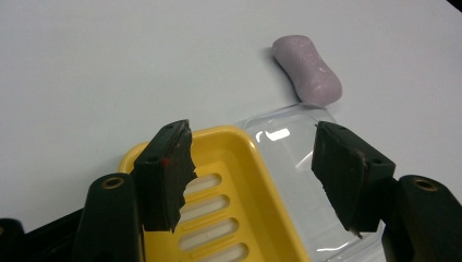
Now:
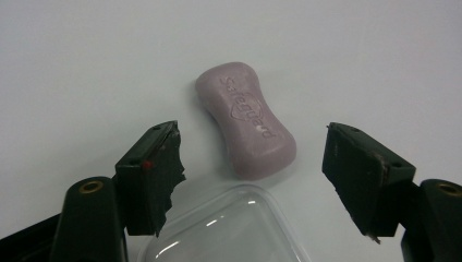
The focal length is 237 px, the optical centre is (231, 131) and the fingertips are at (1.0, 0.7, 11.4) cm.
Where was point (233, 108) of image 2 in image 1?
[303, 56]
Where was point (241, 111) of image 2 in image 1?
[308, 58]
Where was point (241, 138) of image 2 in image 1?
[309, 72]
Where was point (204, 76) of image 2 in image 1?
[280, 39]
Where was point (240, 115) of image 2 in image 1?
[307, 60]
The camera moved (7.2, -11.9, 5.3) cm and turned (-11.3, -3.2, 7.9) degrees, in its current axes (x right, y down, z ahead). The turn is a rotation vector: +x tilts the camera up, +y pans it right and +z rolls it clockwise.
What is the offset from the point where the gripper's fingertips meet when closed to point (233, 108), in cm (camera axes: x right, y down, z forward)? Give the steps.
In image 1: (303, 56)
Lens distortion: small
With the camera's turn undone = (303, 56) rotated by (11.3, 3.2, -7.9) degrees = (309, -13)
Disparity in y = -13 − 108 = -121 px
Pixels from centre = -13 − 131 = -144 px
Depth = (focal length × move down − pixels from centre × move ahead) ÷ disparity = (237 × (-11.9) − (-144) × 5.3) ÷ (-121) = (-2820.3 − (-763.2)) ÷ (-121) = -2057.1 ÷ (-121) = 17.0 cm
Right of the camera = (x − centre x) × depth ÷ focal length = (233 − 231) × 17.0 ÷ 237 = 0.1 cm
Down from the camera = (y − centre y) × depth ÷ focal length = (108 − 131) × 17.0 ÷ 237 = -1.6 cm
From the fingertips = (right, down, depth) − fingertips = (0.1, -1.6, 17.0) − (1.0, 0.7, 11.4) = (-0.9, -2.3, 5.6) cm
Between the fingers? no
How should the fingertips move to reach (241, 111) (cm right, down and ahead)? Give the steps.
In image 1: (308, 58)
Lens distortion: small
With the camera's turn undone = (308, 58) rotated by (11.3, 3.2, -7.9) degrees = (315, -12)
Disparity in y = -12 − 111 = -123 px
Pixels from centre = -12 − 131 = -143 px
Depth = (focal length × move down − pixels from centre × move ahead) ÷ disparity = (237 × (-11.9) − (-143) × 5.3) ÷ (-123) = (-2820.3 − (-757.9)) ÷ (-123) = -2062.4 ÷ (-123) = 16.8 cm
Right of the camera = (x − centre x) × depth ÷ focal length = (241 − 231) × 16.8 ÷ 237 = 0.7 cm
Down from the camera = (y − centre y) × depth ÷ focal length = (111 − 131) × 16.8 ÷ 237 = -1.4 cm
From the fingertips = (right, down, depth) − fingertips = (0.7, -1.4, 16.8) − (1.0, 0.7, 11.4) = (-0.3, -2.1, 5.4) cm
Between the fingers? no
